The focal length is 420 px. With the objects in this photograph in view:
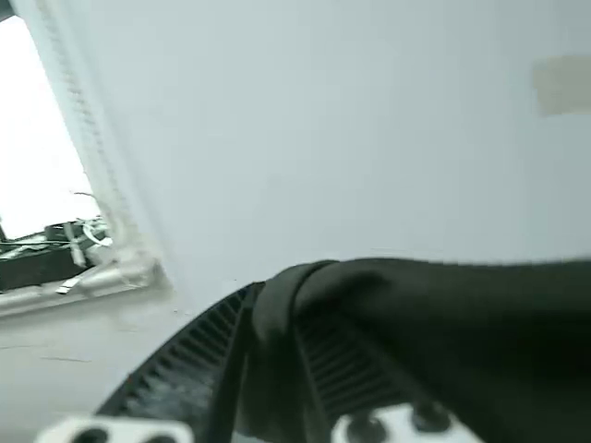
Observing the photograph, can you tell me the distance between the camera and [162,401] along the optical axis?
0.083m

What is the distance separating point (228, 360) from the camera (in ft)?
0.314

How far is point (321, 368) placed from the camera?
9.3 centimetres

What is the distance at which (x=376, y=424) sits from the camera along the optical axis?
74mm

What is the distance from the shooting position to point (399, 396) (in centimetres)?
8.4

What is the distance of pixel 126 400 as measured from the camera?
83 mm
